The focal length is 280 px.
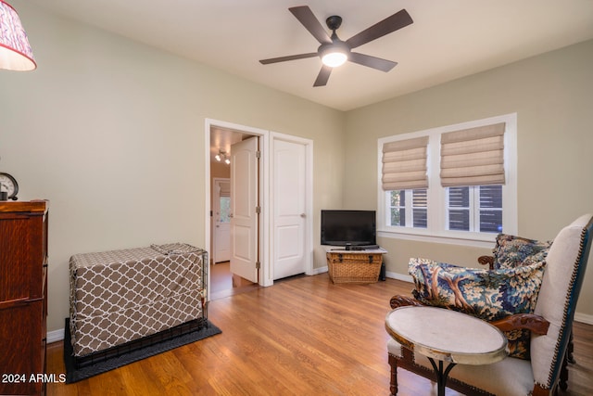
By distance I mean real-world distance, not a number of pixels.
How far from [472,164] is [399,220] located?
1288 millimetres

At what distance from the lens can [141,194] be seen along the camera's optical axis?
2.86 m

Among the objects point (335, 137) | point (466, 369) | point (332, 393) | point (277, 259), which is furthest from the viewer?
point (335, 137)

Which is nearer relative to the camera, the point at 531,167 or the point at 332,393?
the point at 332,393

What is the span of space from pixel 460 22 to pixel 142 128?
10.5 ft

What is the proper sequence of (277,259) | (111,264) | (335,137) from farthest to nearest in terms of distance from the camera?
(335,137), (277,259), (111,264)

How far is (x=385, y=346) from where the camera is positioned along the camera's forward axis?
2.33 m

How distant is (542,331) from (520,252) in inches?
55.6

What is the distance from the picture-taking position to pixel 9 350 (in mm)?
1310

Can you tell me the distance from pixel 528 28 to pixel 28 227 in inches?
159

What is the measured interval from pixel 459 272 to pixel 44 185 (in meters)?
3.11

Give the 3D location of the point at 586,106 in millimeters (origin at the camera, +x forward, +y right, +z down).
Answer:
(2846, 2940, -928)

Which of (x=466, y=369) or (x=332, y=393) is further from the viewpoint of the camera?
(x=332, y=393)

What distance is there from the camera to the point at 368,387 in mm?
1816

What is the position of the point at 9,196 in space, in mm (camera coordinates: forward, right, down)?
(2137, -2179, -14)

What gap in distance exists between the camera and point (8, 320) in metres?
1.31

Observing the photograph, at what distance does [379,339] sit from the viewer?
2.42 m

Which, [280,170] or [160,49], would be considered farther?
[280,170]

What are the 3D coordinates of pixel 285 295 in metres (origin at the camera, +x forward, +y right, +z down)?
(3.57, -0.14, 1.23)

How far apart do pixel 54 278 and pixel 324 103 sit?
408 cm

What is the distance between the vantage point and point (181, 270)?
2.48 meters

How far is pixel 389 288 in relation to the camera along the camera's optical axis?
12.6 feet

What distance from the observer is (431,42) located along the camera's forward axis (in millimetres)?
2840
